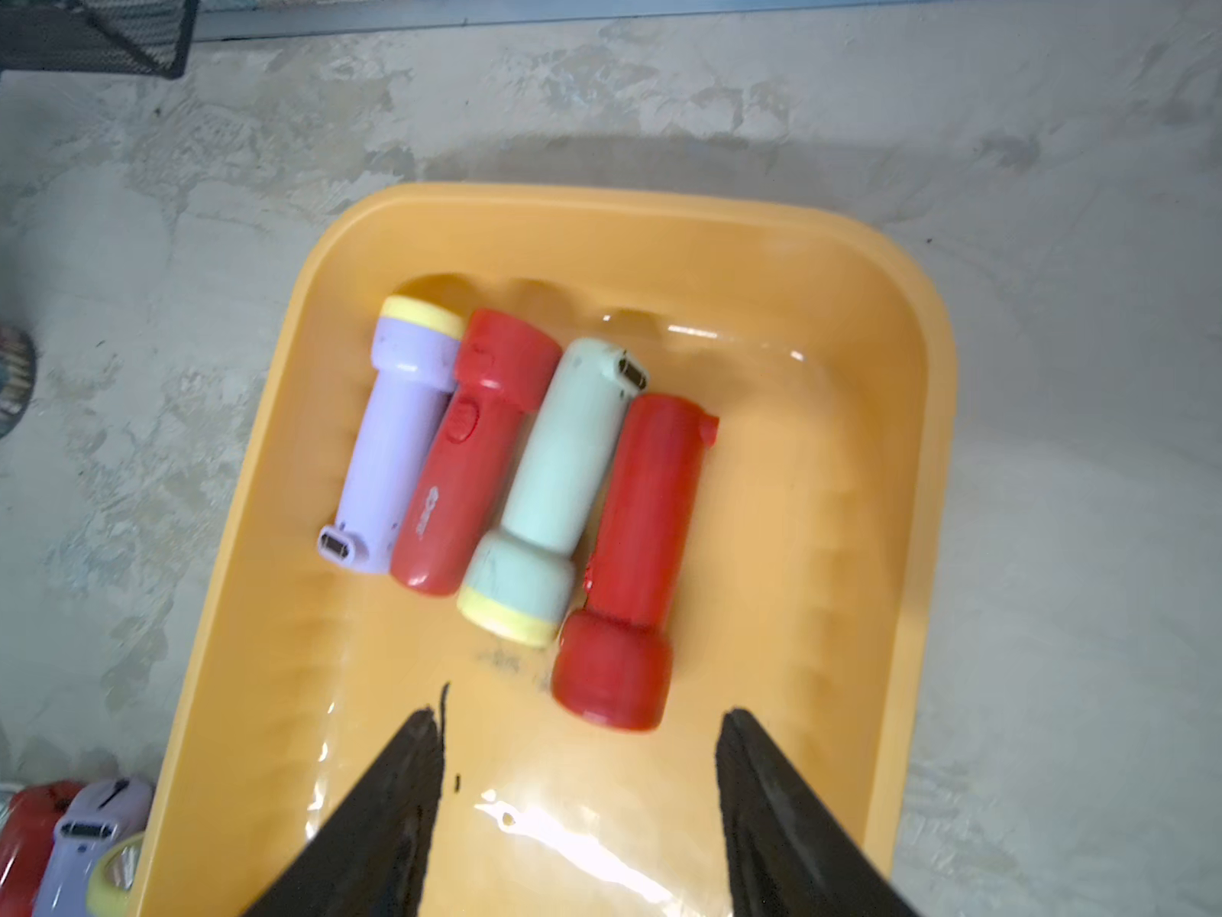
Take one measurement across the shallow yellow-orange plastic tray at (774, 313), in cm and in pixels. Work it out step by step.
True span ≈ 26.0 cm
Opposite edges: (225, 531), (925, 620)
Span in pixels = √((925 - 225)² + (620 - 531)²) = 706 px
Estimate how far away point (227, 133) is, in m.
0.36
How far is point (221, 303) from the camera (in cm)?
33.6
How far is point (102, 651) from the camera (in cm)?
32.2
